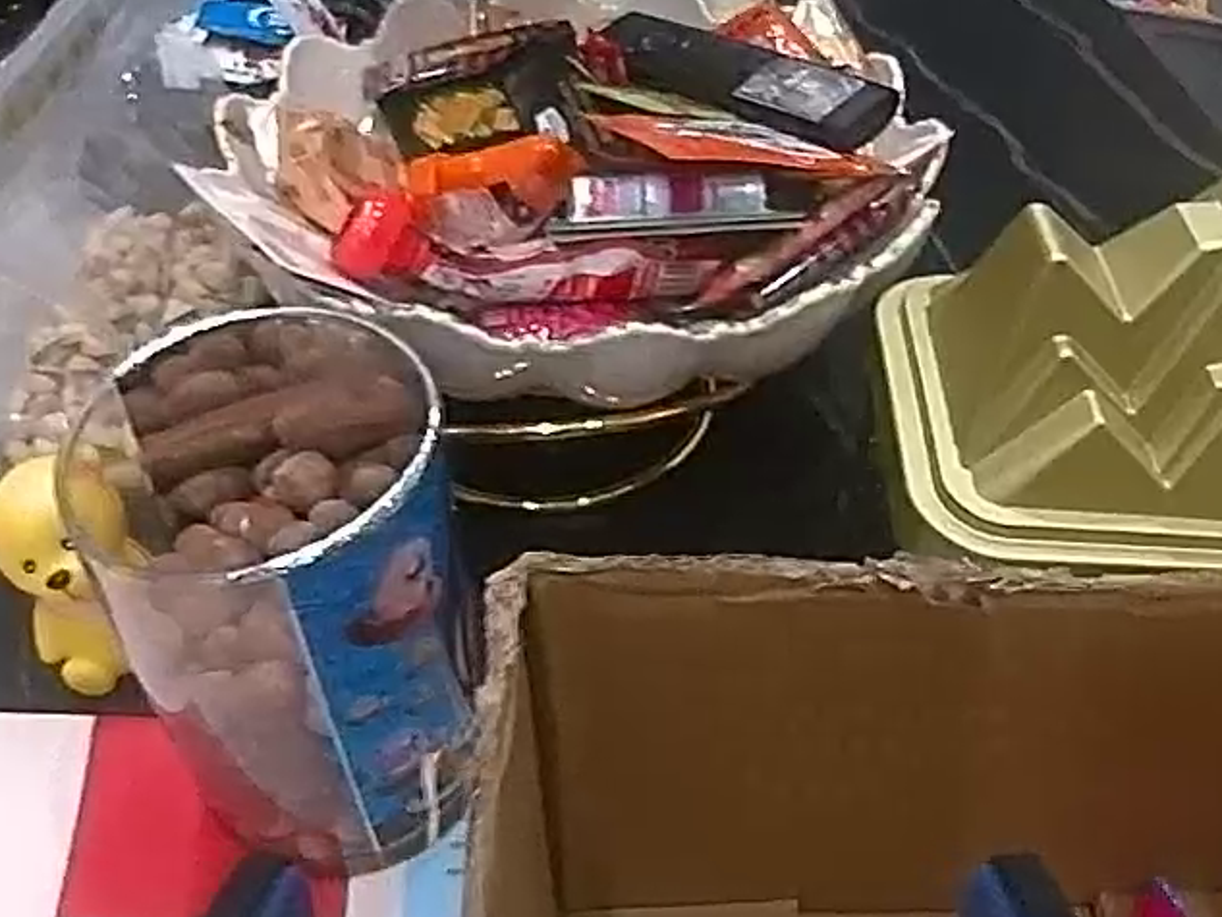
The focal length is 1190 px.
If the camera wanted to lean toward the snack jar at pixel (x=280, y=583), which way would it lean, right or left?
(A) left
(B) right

A

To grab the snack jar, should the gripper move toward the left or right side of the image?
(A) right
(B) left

B

